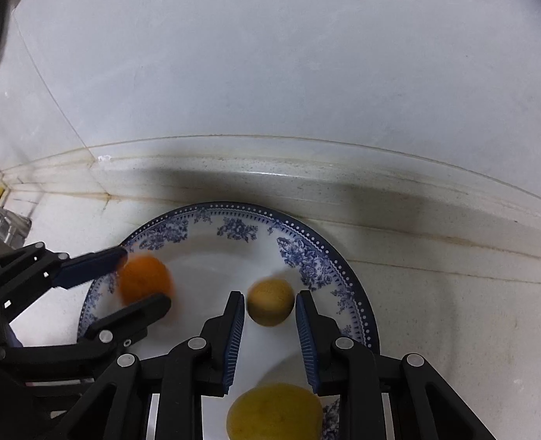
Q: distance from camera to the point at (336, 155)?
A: Roughly 14.1 cm
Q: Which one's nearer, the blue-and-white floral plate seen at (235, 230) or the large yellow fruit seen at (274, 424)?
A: The large yellow fruit
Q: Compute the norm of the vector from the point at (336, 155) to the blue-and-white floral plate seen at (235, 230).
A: Roughly 8.7 cm
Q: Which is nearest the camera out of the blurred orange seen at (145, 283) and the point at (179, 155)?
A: The blurred orange seen at (145, 283)
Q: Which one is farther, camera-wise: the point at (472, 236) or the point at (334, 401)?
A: The point at (472, 236)
